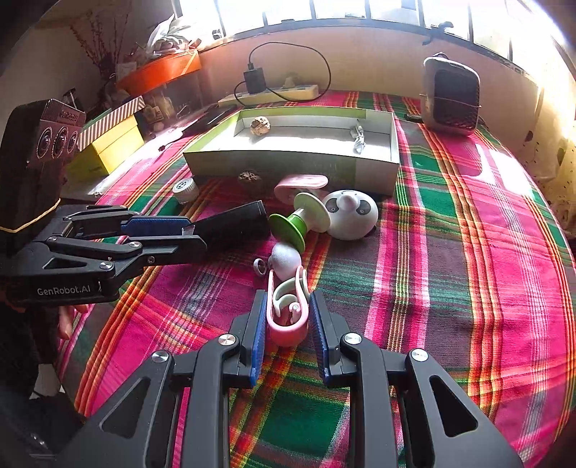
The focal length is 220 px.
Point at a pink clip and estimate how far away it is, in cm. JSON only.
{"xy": [291, 335], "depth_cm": 10.2}
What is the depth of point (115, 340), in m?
0.13
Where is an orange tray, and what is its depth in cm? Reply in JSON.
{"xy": [166, 68], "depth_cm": 38.7}
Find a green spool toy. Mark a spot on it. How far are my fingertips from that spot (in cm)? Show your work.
Where the fingertips would meet: pixel (288, 302), depth ≈ 12.9 cm
Green spool toy: pixel (310, 215), depth ≈ 15.4 cm
Ahead = object depth - fingertip depth = 15.4 - 12.9 = 2.5 cm
Right of the fingertips ≈ 1.6 cm
Down from the fingertips ≈ -5.5 cm
Total distance = √(ahead² + right² + down²) = √(2.5² + 1.6² + (-5.5)²) = 6.2 cm
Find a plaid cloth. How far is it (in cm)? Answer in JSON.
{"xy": [464, 272], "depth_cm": 12.5}
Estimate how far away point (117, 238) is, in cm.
21.0
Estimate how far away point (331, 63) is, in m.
0.44
